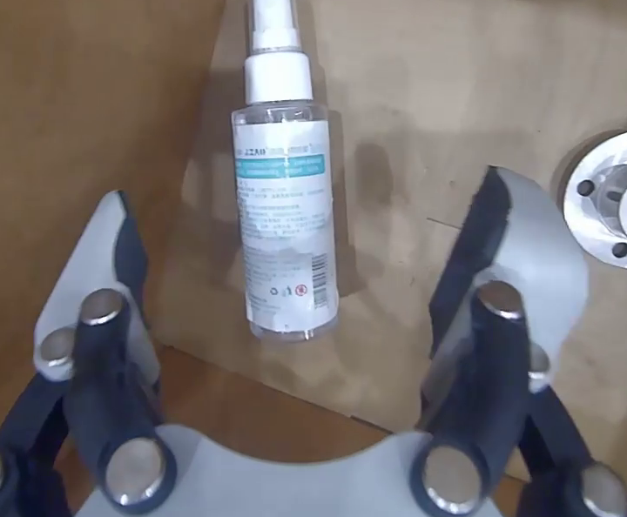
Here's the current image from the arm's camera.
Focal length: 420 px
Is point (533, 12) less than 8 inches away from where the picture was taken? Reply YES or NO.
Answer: YES
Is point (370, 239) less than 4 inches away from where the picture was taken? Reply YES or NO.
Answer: NO
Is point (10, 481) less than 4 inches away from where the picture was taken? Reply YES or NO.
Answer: YES
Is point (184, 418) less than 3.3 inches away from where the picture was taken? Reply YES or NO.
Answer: NO
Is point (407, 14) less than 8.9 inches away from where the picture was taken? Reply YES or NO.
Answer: YES
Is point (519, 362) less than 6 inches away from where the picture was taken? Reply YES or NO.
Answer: YES
